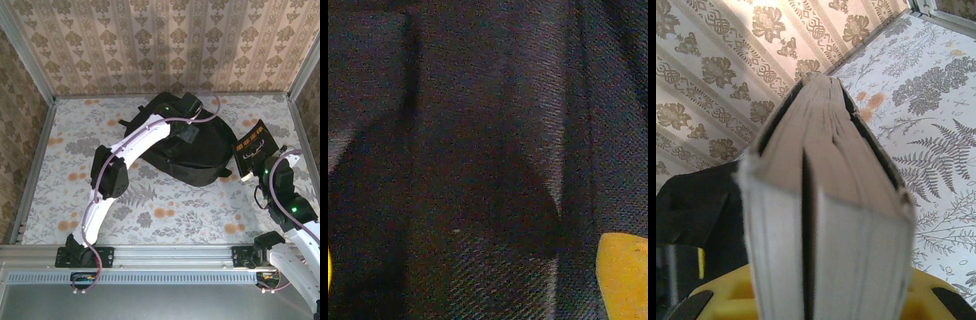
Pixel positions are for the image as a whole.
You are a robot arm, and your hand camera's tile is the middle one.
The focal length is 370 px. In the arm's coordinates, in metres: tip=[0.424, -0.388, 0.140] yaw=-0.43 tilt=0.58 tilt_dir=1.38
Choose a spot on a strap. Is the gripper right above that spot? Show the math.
Strap: pixel (491, 78)
Where the gripper would land: (463, 251)
Offset right in the picture ≈ 0.008 m
Offset up in the picture ≈ 0.044 m
Picture right, in the arm's axes = (cos(yaw), sin(yaw)) = (cos(-0.43), sin(-0.43)) = (0.909, -0.417)
Picture up, in the arm's axes = (-sin(yaw), cos(yaw)) = (0.417, 0.909)
Move = offset right * picture right + offset up * picture up = 0.008 * (0.909, -0.417) + 0.044 * (0.417, 0.909) = (0.026, 0.037) m
New position = tip + move = (0.424, -0.388) + (0.026, 0.037) = (0.450, -0.351) m
Length of the move = sqrt(0.026^2 + 0.037^2) = 0.045 m
Lined up (within 0.02 m)? 0.045 >= 0.02, so no
